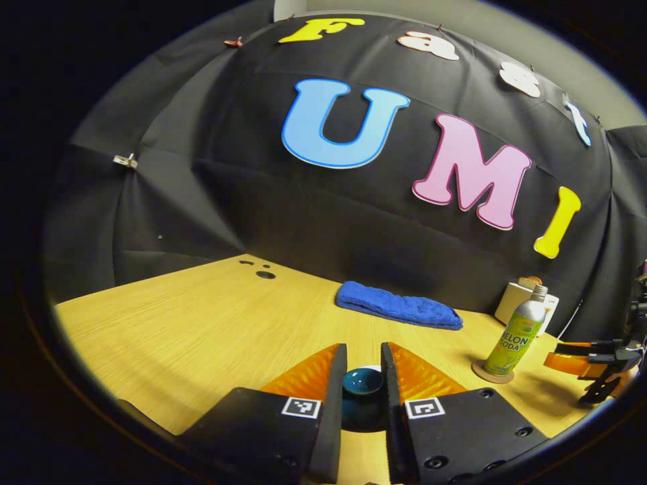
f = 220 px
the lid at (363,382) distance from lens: 98 mm.
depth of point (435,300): 665 mm.
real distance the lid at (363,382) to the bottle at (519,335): 302 mm.
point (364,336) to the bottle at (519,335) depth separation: 176 mm.
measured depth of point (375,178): 606 mm.
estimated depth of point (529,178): 492 mm.
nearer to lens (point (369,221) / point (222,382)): Point (222,382).
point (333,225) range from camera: 662 mm.
